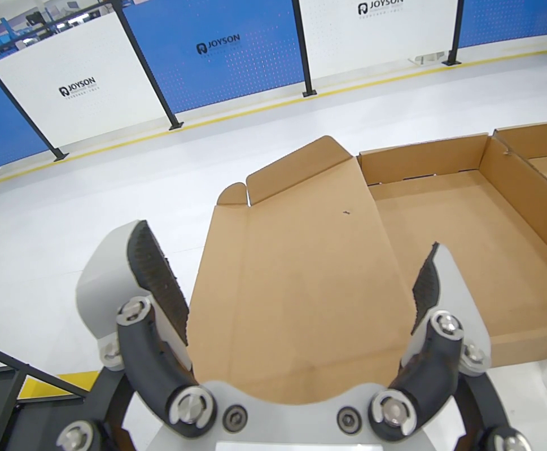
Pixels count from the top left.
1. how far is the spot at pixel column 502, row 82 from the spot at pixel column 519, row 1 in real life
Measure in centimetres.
107.3cm
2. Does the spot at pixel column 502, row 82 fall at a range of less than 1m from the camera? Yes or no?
no
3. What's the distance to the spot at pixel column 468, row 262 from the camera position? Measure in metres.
0.322m
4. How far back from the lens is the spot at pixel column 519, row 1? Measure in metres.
2.164m
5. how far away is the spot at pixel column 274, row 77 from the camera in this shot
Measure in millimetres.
2815mm
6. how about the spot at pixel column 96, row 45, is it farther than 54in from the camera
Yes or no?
yes
